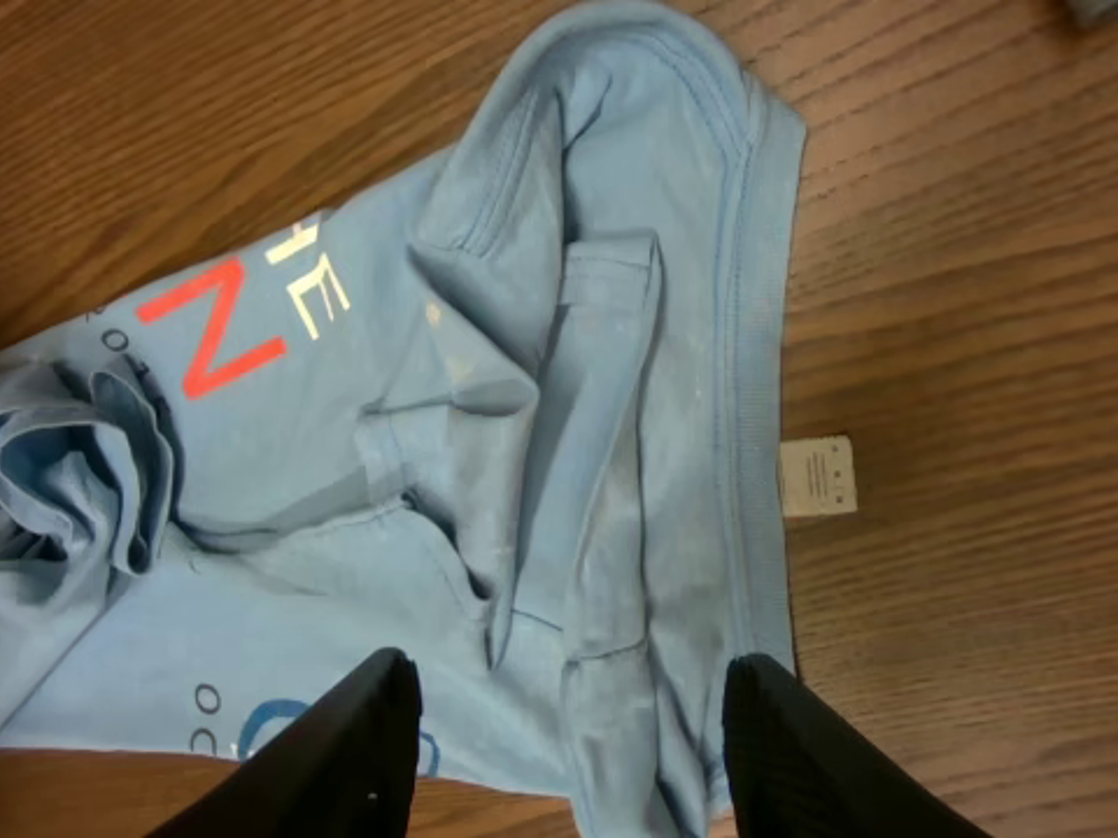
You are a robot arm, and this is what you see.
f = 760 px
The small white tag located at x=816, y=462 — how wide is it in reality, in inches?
0.9 inches
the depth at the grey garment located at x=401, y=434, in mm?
280 millimeters
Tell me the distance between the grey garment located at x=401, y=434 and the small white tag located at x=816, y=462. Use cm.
14.8 centimeters
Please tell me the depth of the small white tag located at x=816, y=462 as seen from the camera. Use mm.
255 millimeters
